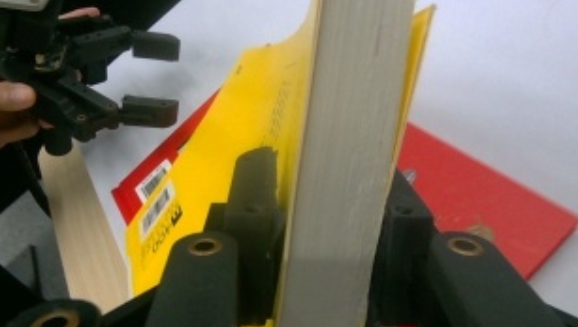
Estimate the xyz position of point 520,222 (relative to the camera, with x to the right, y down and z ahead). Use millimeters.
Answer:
(101, 26, 183)

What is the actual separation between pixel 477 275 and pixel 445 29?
24.5 centimetres

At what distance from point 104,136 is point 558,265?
1.195 feet

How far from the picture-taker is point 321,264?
0.254 ft

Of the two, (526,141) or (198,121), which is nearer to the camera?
(526,141)

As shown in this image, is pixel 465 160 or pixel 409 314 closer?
pixel 409 314

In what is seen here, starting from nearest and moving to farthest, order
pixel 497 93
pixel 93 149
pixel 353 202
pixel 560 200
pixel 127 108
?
1. pixel 353 202
2. pixel 560 200
3. pixel 497 93
4. pixel 127 108
5. pixel 93 149

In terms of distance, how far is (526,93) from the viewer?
225mm

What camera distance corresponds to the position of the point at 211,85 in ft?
1.163

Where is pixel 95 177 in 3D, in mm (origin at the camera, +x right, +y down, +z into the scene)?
(-173, 13, 356)

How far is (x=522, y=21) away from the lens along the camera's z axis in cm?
25.1

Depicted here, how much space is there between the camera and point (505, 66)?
0.786ft

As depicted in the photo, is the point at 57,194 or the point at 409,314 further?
the point at 57,194

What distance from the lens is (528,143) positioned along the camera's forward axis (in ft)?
0.691

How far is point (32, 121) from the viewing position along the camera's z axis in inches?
12.86

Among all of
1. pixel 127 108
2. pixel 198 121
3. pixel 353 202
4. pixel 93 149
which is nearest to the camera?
pixel 353 202

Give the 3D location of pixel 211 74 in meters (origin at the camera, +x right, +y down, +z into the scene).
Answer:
(-0.070, -0.081, 0.364)

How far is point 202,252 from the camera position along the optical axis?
0.071 metres

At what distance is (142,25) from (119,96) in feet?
2.792

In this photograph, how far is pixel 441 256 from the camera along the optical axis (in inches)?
2.83

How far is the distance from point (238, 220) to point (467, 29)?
0.808 ft

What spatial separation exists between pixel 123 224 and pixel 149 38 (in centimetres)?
15.9
